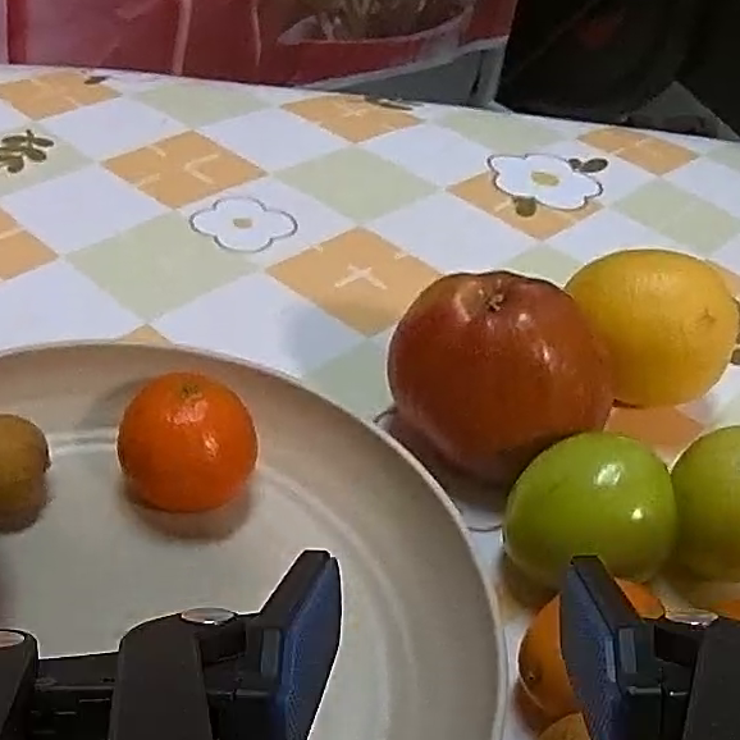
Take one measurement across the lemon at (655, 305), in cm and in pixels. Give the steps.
Physical span ≈ 5.4 cm
Endpoints: (630, 250), (696, 396)
Span in pixels = √((696 - 630)² + (396 - 250)²) = 160 px
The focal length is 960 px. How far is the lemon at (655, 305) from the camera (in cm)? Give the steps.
Distance = focal length × physical span / span in pixels = 960 × 5.4 / 160 = 32.4 cm
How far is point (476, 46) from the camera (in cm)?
137.5
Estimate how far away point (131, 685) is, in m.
0.088
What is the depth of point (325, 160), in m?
0.447
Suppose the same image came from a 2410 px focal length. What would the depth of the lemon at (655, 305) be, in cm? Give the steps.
Distance = focal length × physical span / span in pixels = 2410 × 5.4 / 160 = 81.3 cm
